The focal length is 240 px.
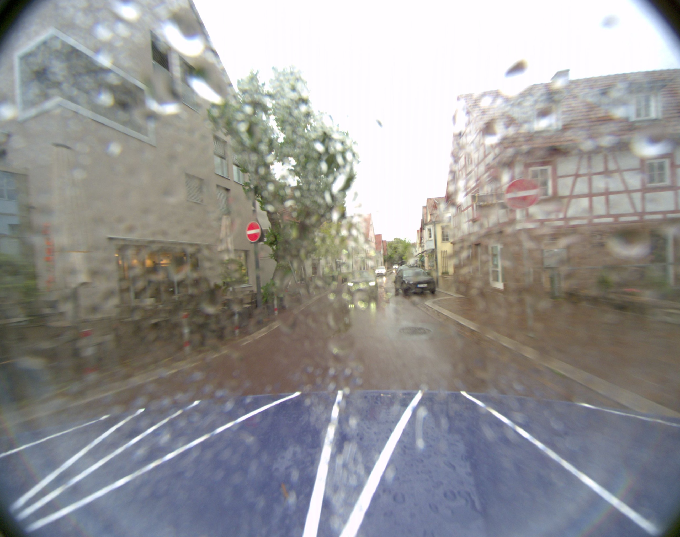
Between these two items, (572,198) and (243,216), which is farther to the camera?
(243,216)

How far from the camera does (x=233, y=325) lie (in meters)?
5.69

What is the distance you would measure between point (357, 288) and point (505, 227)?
7.84 metres

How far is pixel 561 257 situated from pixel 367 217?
52.4 metres

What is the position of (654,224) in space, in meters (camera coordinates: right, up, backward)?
(11.47, 1.71, -8.73)

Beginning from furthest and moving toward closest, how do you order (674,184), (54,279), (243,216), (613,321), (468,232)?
(243,216) → (468,232) → (674,184) → (613,321) → (54,279)

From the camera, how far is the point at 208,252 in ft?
42.2

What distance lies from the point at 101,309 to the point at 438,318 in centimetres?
1168

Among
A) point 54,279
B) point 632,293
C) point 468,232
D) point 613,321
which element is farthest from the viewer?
point 468,232

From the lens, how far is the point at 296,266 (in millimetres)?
13096

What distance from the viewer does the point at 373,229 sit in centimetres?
6215

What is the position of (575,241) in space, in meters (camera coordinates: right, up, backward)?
(8.85, 1.12, -9.04)

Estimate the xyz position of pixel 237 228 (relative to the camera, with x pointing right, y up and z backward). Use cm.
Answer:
(-655, 269, -1506)

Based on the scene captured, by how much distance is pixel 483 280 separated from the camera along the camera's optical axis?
12.3 metres

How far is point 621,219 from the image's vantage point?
29.1 feet

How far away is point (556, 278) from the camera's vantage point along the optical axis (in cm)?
805

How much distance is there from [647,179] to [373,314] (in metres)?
13.1

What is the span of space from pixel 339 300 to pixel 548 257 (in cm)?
907

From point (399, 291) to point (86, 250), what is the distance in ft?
48.8

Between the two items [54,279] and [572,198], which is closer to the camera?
[54,279]

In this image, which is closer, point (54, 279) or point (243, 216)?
point (54, 279)

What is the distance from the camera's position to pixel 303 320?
809 centimetres

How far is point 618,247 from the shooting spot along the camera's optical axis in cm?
890
